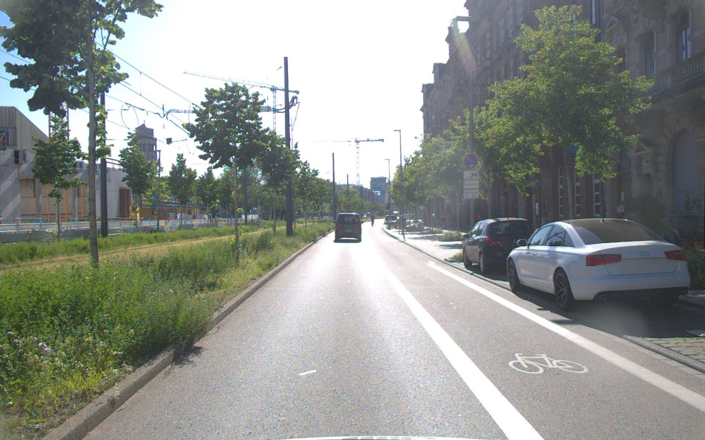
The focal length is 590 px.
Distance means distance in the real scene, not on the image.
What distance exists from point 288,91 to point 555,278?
2438 centimetres

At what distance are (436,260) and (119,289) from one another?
52.0 ft

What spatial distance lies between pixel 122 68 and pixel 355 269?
10572 millimetres

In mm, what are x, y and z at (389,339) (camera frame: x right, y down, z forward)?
(398, 1491, 7515)

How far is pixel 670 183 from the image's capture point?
69.5ft

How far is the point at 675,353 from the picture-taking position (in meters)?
6.70

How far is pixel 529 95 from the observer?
55.6 feet

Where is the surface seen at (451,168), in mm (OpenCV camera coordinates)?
(5546, -2698, 35150)

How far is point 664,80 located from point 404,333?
1597cm

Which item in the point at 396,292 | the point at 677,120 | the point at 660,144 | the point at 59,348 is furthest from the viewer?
the point at 660,144

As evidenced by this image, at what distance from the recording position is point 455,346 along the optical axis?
703cm

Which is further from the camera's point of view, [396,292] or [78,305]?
[396,292]

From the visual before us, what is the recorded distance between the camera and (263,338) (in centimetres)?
755

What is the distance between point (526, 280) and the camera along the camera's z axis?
1220cm

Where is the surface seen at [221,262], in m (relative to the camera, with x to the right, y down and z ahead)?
(-3.49, 1.13, 15.13)

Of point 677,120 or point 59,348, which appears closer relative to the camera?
point 59,348

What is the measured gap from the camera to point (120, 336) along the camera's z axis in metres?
6.00

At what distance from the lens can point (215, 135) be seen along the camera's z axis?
17637 mm

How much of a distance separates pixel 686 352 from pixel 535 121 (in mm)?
11897

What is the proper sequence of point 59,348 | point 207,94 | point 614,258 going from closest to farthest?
point 59,348
point 614,258
point 207,94

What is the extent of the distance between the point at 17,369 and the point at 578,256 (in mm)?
7891

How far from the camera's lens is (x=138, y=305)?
22.6 feet

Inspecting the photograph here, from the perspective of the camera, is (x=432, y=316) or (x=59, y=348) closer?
(x=59, y=348)
